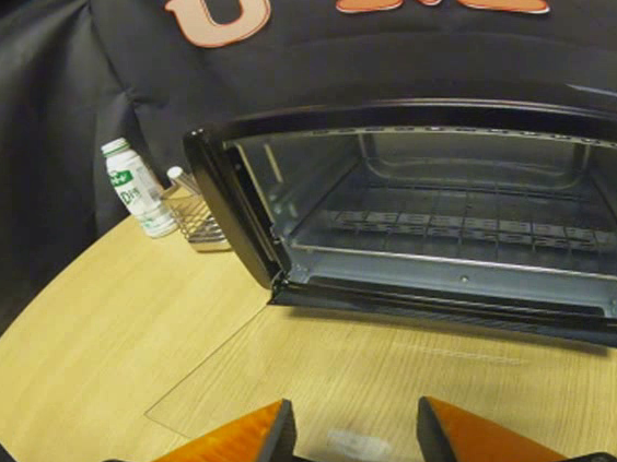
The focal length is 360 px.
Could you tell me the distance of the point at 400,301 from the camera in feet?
0.853

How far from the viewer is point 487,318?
0.727ft

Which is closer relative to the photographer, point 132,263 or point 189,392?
point 189,392

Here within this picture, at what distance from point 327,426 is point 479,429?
0.144 meters

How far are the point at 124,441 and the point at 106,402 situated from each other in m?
0.063

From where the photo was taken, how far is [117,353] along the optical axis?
0.340 meters

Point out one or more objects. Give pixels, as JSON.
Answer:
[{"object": "oven", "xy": [465, 216]}]

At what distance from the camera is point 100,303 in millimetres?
448

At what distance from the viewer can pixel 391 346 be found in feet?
0.837

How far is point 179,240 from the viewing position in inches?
21.34

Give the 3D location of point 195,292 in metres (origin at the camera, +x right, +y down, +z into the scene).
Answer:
(-0.134, 0.078, 0.401)

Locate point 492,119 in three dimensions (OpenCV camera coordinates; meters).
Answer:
(0.080, -0.062, 0.141)

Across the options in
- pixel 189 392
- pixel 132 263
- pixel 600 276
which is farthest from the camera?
pixel 132 263

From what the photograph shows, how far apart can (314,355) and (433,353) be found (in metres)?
0.094

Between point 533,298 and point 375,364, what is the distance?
0.131 metres

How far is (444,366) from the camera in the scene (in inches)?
8.87

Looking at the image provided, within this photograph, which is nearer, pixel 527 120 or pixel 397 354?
pixel 527 120

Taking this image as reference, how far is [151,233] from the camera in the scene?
0.583 metres
